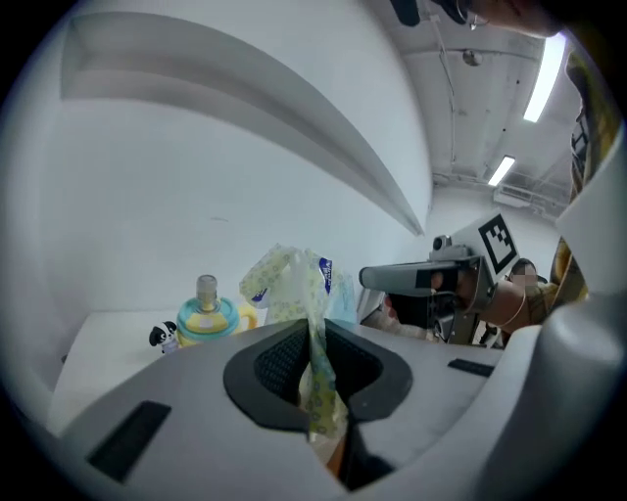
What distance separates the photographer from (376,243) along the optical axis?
1294 millimetres

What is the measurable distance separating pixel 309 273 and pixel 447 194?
5046 millimetres

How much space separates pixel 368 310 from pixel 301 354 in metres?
1.755

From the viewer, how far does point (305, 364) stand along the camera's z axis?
9.2 centimetres

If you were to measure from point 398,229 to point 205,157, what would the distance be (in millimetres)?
1980

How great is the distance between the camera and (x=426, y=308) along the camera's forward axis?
159 mm

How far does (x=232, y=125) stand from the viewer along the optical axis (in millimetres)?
330

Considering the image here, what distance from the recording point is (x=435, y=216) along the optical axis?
3413 mm

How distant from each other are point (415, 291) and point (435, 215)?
476.8cm

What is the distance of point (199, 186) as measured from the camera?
328 mm

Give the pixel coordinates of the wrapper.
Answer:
(289, 285)

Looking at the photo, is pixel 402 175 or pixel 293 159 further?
pixel 402 175

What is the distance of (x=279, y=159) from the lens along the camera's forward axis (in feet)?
1.545

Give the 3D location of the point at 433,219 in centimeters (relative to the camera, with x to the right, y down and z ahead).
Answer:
(337.1, -81.4, 345.4)

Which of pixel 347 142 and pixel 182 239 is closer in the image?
pixel 182 239

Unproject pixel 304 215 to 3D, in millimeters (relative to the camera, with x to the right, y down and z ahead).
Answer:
(-39, -140, 620)

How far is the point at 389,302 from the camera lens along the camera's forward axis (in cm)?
17.5

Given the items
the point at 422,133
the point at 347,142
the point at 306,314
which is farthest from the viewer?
the point at 422,133
